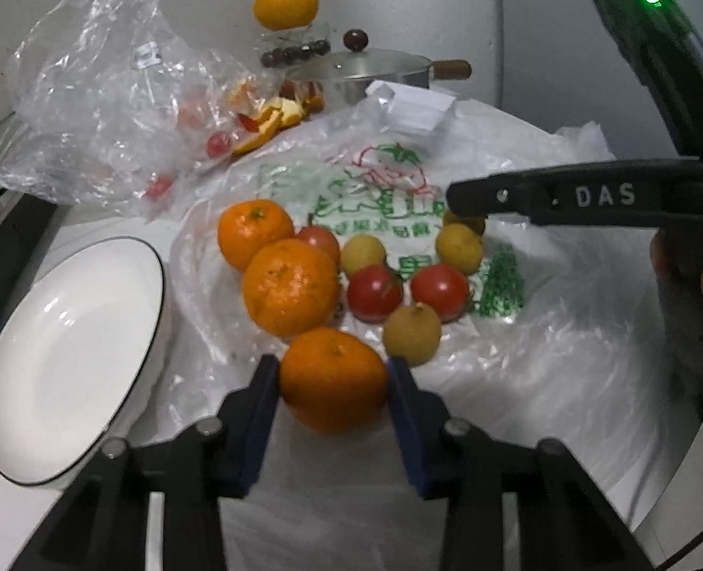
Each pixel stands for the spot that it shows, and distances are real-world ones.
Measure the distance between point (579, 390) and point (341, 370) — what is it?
111 mm

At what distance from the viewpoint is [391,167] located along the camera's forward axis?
0.22m

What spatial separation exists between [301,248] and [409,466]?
3.86 inches

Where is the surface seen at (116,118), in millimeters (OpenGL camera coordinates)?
(-213, 155, -213)

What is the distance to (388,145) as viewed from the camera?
0.686ft

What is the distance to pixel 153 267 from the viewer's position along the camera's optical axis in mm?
162

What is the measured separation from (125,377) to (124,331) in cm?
3.3

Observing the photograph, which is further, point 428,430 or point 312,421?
point 312,421

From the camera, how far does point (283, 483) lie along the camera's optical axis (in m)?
0.11

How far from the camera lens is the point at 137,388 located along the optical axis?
108 millimetres

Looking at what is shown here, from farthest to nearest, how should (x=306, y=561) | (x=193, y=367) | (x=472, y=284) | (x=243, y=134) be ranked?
(x=243, y=134)
(x=472, y=284)
(x=193, y=367)
(x=306, y=561)

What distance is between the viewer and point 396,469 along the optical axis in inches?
4.30

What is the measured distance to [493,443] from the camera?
7.0cm

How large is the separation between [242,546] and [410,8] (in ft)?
2.61

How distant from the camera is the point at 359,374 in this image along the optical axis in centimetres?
10.2

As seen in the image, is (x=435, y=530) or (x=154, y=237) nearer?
(x=435, y=530)

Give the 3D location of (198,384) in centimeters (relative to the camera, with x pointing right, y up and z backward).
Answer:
(-7.0, -4.6, -13.5)
